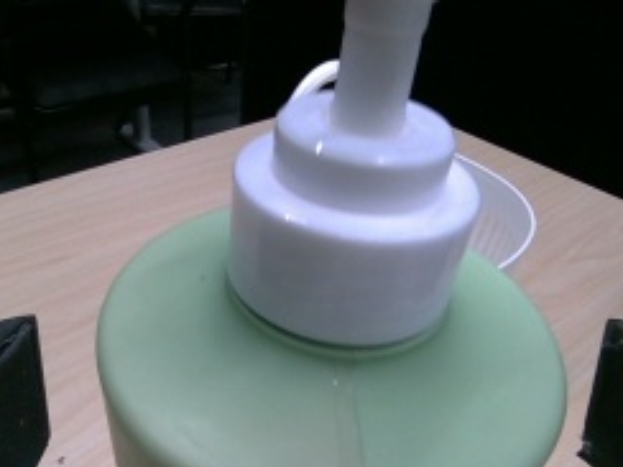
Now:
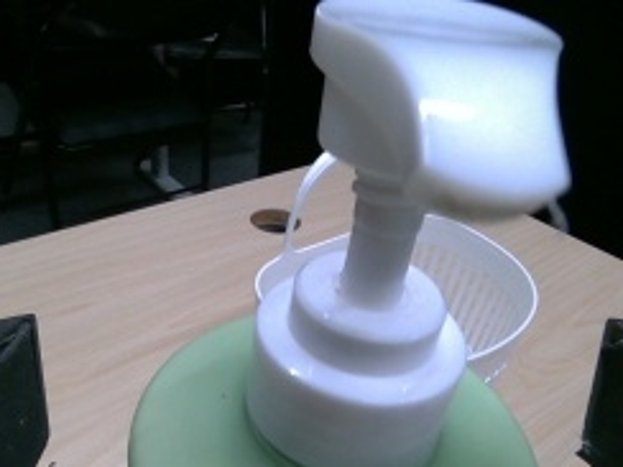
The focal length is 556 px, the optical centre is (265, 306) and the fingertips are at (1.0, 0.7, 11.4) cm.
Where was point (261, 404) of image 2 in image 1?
[246, 270]
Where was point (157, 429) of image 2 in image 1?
[127, 316]
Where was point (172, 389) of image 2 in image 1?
[145, 275]
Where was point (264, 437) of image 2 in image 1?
[251, 310]
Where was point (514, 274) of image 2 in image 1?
[511, 200]
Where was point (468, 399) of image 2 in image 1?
[478, 278]
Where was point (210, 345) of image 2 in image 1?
[188, 234]
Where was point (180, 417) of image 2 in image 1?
[156, 299]
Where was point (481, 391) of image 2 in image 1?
[490, 271]
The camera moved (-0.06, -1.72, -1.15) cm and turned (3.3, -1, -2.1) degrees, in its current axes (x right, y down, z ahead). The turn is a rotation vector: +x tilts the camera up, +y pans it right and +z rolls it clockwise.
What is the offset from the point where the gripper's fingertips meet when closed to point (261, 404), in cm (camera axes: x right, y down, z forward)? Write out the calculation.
In image 1: (246, 270)
Lens distortion: small
Corrected for the turn = (246, 270) rotated by (-3.3, 1, 2.1) degrees = (256, 302)
Disparity in y = 302 - 404 = -102 px
Pixels from centre = 302 - 306 = -4 px
Depth = (focal length · move down - pixels from centre · move ahead) / disparity = (556 · (-1.72) - (-4) · (-1.15)) / (-102) = (-956.32 - 4.6) / (-102) = -960.92 / (-102) = 9.4 cm
Right of the camera = (x - centre x) · depth / focal length = (261 - 265) · 9.4 / 556 = -0.1 cm
Down from the camera = (y - centre y) · depth / focal length = (404 - 306) · 9.4 / 556 = 1.7 cm
Offset = (right, down, depth) - fingertips = (-0.1, 1.7, 9.4) - (1.0, 0.7, 11.4) = (-1.1, 1.0, -2.0) cm
Between the fingers? yes
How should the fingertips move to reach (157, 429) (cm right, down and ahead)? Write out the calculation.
In image 1: (127, 316)
Lens distortion: small
Corrected for the turn = (127, 316) rotated by (-3.3, 1, 2.1) degrees = (136, 343)
Disparity in y = 343 - 429 = -86 px
Pixels from centre = 343 - 306 = 37 px
Depth = (focal length · move down - pixels from centre · move ahead) / disparity = (556 · (-1.72) - 37 · (-1.15)) / (-86) = (-956.32 - (-42.55)) / (-86) = -913.77 / (-86) = 10.6 cm
Right of the camera = (x - centre x) · depth / focal length = (157 - 265) · 10.6 / 556 = -2.1 cm
Down from the camera = (y - centre y) · depth / focal length = (429 - 306) · 10.6 / 556 = 2.3 cm
Offset = (right, down, depth) - fingertips = (-2.1, 2.3, 10.6) - (1.0, 0.7, 11.4) = (-3.1, 1.6, -0.8) cm
Between the fingers? maybe
